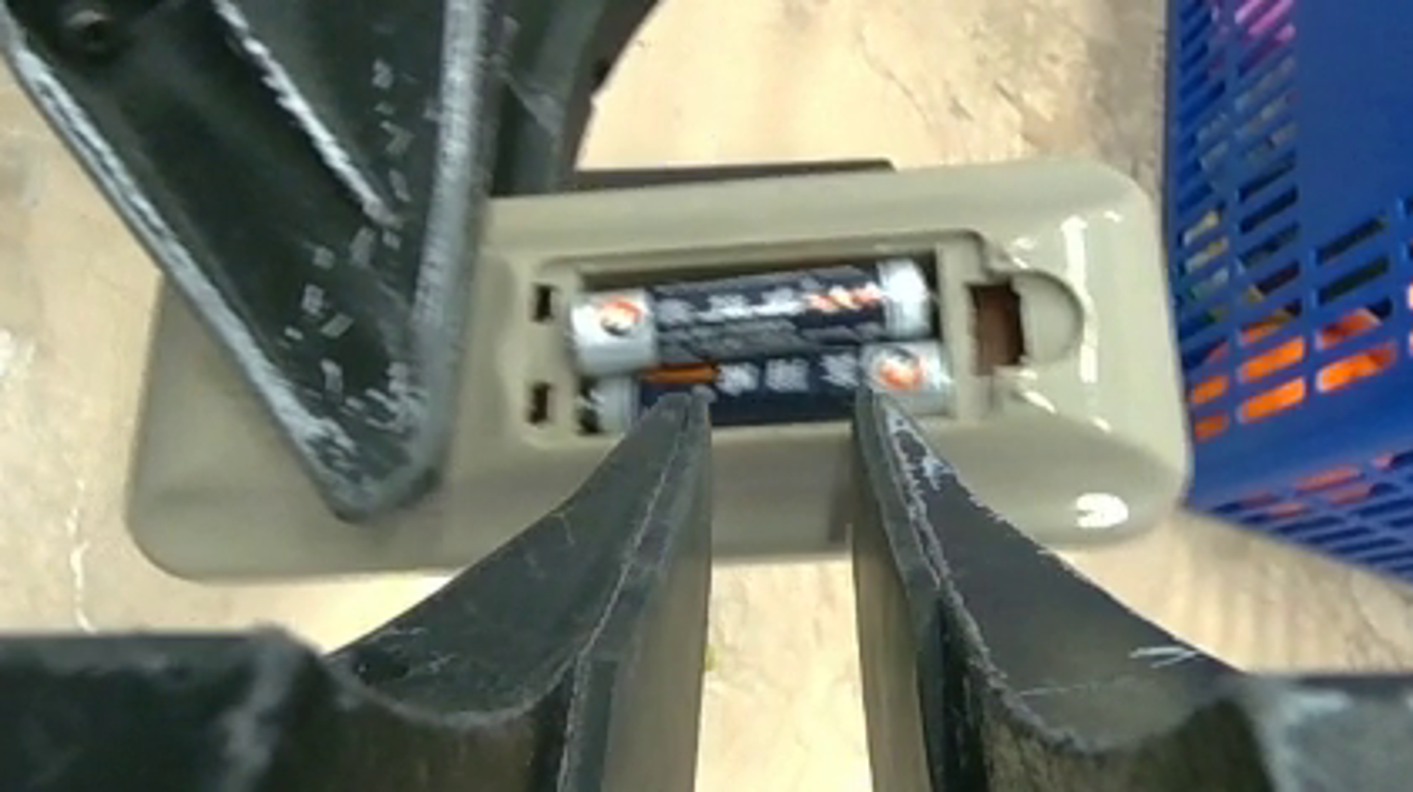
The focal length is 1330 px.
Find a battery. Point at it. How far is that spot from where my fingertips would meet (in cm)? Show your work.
Where the fingertips would meet: at (779, 421), depth ≈ 14.9 cm
Battery: at (837, 307), depth ≈ 15.7 cm
Ahead = object depth − fingertip depth = 15.7 − 14.9 = 0.8 cm
Right of the fingertips ≈ 0.7 cm
Down from the fingertips ≈ -1.3 cm
Straight-line distance = √(ahead² + right² + down²) = √(0.8² + 0.7² + (-1.3)²) = 1.7 cm
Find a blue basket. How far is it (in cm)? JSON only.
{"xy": [1357, 92], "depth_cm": 46.2}
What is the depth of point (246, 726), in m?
0.033
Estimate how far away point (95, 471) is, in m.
0.368
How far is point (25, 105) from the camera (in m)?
0.399
